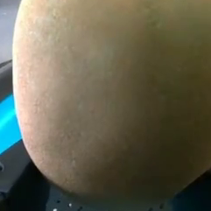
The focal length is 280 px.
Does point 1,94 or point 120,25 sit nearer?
point 120,25

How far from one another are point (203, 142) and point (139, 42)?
2.7 centimetres

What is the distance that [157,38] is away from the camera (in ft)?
0.189

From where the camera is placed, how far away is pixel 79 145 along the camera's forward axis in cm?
6.4

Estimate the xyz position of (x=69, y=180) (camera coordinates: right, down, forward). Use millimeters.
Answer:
(-9, 18, 70)

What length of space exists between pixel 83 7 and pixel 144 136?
30 millimetres

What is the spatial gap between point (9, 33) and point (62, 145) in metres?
2.127

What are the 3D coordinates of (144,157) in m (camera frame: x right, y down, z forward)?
(0.008, 0.011, 0.065)

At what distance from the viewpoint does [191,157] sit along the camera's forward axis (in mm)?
67

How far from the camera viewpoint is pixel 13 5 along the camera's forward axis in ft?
7.410

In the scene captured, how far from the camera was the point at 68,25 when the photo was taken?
0.057 m

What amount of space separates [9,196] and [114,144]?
0.025 meters

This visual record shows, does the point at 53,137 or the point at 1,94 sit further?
the point at 1,94

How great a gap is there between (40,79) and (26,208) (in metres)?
0.036

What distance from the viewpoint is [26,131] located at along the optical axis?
0.227ft

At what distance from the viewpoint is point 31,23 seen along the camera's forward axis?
0.060 metres

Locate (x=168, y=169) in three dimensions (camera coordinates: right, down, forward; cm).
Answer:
(1.4, 1.5, 6.8)

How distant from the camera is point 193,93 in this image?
61mm

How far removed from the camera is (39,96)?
0.063 meters

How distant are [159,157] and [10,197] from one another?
0.034 m

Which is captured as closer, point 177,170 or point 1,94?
point 177,170
